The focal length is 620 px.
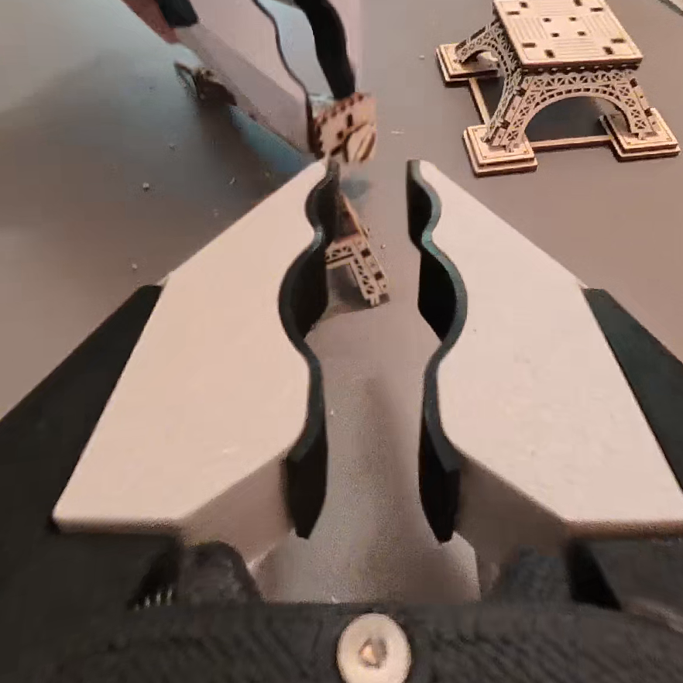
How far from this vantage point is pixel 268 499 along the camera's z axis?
75 mm

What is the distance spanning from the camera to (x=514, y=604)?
6.1 centimetres

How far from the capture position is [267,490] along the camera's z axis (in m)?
0.074

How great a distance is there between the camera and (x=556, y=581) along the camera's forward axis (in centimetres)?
6.2

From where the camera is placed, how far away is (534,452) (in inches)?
2.85

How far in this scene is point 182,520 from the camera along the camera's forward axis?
69mm

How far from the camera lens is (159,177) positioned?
0.811 feet

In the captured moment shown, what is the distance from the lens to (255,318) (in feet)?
0.294
